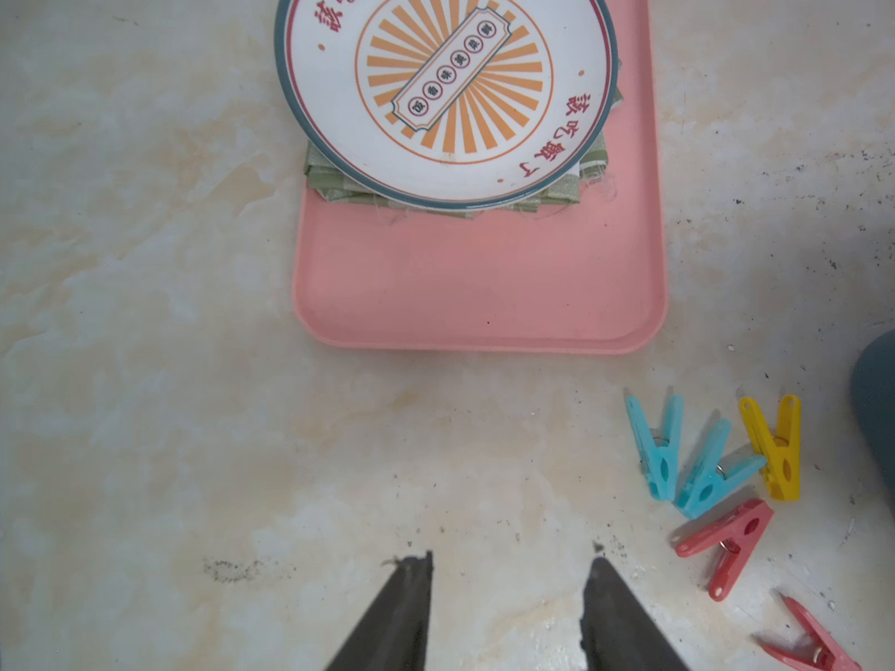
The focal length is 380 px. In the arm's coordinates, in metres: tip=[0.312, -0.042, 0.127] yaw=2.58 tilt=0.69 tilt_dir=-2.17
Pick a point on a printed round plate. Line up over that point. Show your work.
Printed round plate: pixel (453, 99)
Where the gripper would land: (486, 500)
Gap right in the picture ≈ -0.022 m
Gap up in the picture ≈ 0.224 m
Picture right, in the arm's axes = (cos(yaw), sin(yaw)) = (cos(2.58), sin(2.58)) = (-0.846, 0.533)
Picture up, in the arm's axes = (-sin(yaw), cos(yaw)) = (-0.533, -0.846)
Move = gap right * picture right + gap up * picture up = -0.022 * (-0.846, 0.533) + 0.224 * (-0.533, -0.846) = (-0.101, -0.201) m
Target = tip + move = (0.312, -0.042) + (-0.101, -0.201) = (0.211, -0.243) m
Length of the move = sqrt((-0.101)^2 + (-0.201)^2) = 0.225 m
Lined up before the move (within 0.02 m)? 0.225 >= 0.02, so no
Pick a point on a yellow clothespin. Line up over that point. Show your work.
Yellow clothespin: pixel (781, 448)
Where the gripper would land: (486, 500)
Gap right in the picture ≈ 0.162 m
Gap up in the picture ≈ 0.026 m
Picture right, in the arm's axes = (cos(yaw), sin(yaw)) = (cos(2.58), sin(2.58)) = (-0.846, 0.533)
Picture up, in the arm's axes = (-sin(yaw), cos(yaw)) = (-0.533, -0.846)
Move = gap right * picture right + gap up * picture up = 0.162 * (-0.846, 0.533) + 0.026 * (-0.533, -0.846) = (-0.151, 0.064) m
Target = tip + move = (0.312, -0.042) + (-0.151, 0.064) = (0.161, 0.022) m
Length of the move = sqrt((-0.151)^2 + 0.064^2) = 0.164 m
Lined up before the move (within 0.02 m)? 0.164 >= 0.02, so no
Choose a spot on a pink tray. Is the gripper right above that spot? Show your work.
Pink tray: pixel (554, 280)
Where the gripper would land: (486, 500)
Gap right in the picture ≈ 0.041 m
Gap up in the picture ≈ 0.119 m
Picture right, in the arm's axes = (cos(yaw), sin(yaw)) = (cos(2.58), sin(2.58)) = (-0.846, 0.533)
Picture up, in the arm's axes = (-sin(yaw), cos(yaw)) = (-0.533, -0.846)
Move = gap right * picture right + gap up * picture up = 0.041 * (-0.846, 0.533) + 0.119 * (-0.533, -0.846) = (-0.098, -0.079) m
Target = tip + move = (0.312, -0.042) + (-0.098, -0.079) = (0.214, -0.121) m
Length of the move = sqrt((-0.098)^2 + (-0.079)^2) = 0.126 m
Lined up (within 0.02 m)? 0.126 >= 0.02, so no
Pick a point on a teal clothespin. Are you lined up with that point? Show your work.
Teal clothespin: pixel (710, 483)
Where the gripper would land: (486, 500)
Gap right in the picture ≈ 0.120 m
Gap up in the picture ≈ 0.009 m
Picture right, in the arm's axes = (cos(yaw), sin(yaw)) = (cos(2.58), sin(2.58)) = (-0.846, 0.533)
Picture up, in the arm's axes = (-sin(yaw), cos(yaw)) = (-0.533, -0.846)
Move = gap right * picture right + gap up * picture up = 0.120 * (-0.846, 0.533) + 0.009 * (-0.533, -0.846) = (-0.106, 0.056) m
Target = tip + move = (0.312, -0.042) + (-0.106, 0.056) = (0.206, 0.014) m
Length of the move = sqrt((-0.106)^2 + 0.056^2) = 0.120 m
Lined up (within 0.02 m)? 0.120 >= 0.02, so no
